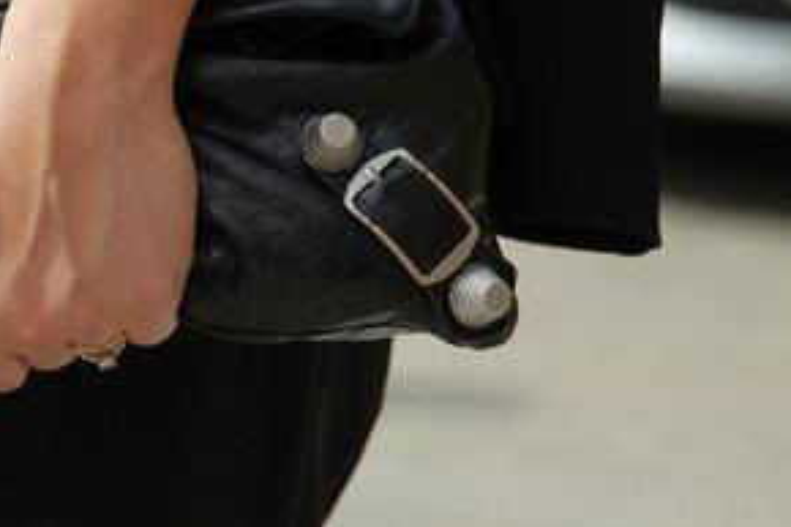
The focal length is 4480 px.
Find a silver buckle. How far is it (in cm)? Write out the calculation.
Location: (388, 238)
Endpoints: (364, 165), (459, 266)
Size in pixels = √((459 - 364)² + (266 - 165)²) = 139 px
Actual size ≈ 4.3 cm
Distance = focal length · actual size / size in pixels = 4480 · 4.3 / 139 = 138.6 cm
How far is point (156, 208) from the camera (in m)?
1.388
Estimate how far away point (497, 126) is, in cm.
146.2
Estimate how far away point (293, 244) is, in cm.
139.2
